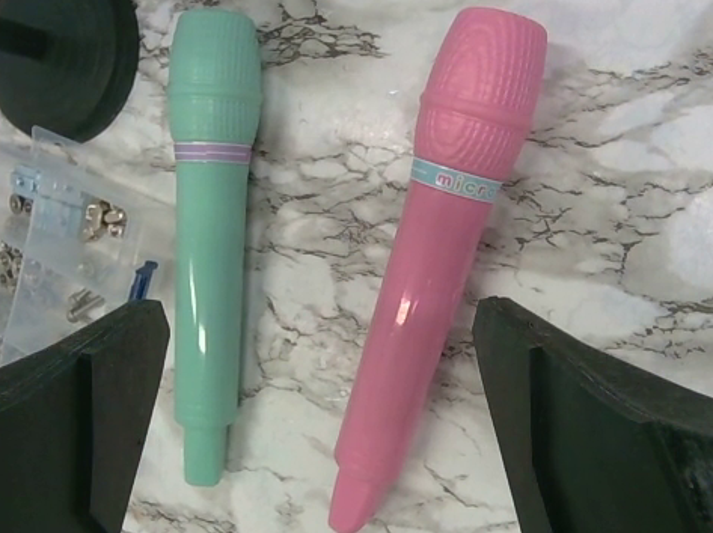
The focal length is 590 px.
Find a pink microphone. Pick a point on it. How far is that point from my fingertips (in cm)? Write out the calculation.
Where the fingertips would meet: pixel (318, 313), depth ≈ 14.9 cm
Pink microphone: pixel (445, 247), depth ≈ 23.2 cm
Forward = object depth - fingertip depth = 23.2 - 14.9 = 8.3 cm
Right of the fingertips ≈ 4.6 cm
Down from the fingertips ≈ -1.5 cm
Distance = sqrt(forward^2 + right^2 + down^2) = sqrt(8.3^2 + 4.6^2 + (-1.5)^2) = 9.6 cm
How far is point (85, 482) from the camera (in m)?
0.102
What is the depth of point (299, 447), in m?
0.302
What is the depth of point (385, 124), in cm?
27.7
